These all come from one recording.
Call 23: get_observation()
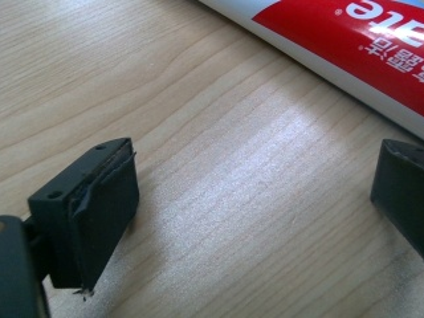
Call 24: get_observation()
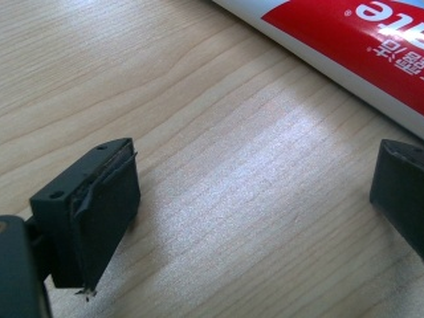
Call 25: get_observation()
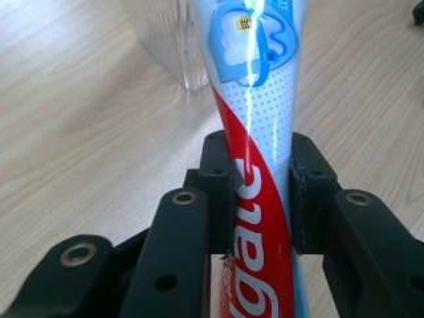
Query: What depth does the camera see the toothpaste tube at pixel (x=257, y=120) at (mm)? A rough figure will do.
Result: Around 82 mm.
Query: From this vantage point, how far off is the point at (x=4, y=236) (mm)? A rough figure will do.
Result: Around 207 mm.
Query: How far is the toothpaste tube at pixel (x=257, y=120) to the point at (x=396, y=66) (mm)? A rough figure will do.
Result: Around 253 mm.
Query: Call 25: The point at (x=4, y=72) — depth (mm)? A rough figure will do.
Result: Around 254 mm.
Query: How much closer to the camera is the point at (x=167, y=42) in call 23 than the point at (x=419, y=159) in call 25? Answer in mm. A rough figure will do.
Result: 90 mm.
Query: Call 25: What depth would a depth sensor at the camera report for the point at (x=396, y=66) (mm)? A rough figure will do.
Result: Around 259 mm.
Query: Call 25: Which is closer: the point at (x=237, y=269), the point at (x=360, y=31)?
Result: The point at (x=237, y=269).
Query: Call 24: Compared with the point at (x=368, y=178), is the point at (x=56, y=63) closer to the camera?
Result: No.
